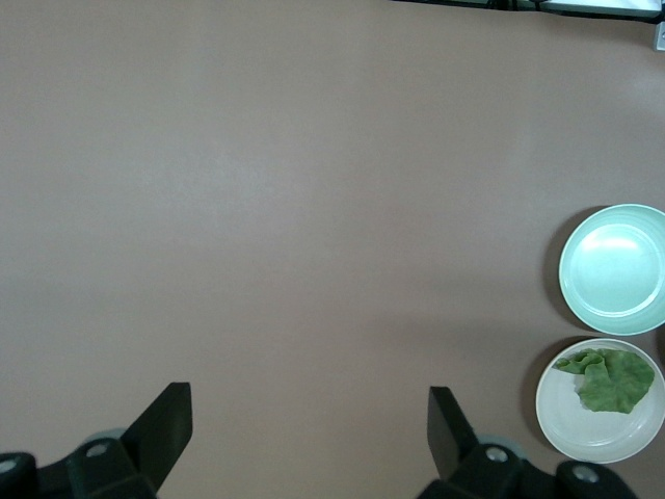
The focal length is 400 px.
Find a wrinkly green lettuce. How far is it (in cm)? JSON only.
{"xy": [617, 374], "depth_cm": 61.5}
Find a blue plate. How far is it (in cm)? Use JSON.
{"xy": [613, 257], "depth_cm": 61.2}
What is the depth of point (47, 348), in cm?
64.9
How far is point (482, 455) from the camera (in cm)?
10.5
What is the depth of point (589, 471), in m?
0.095
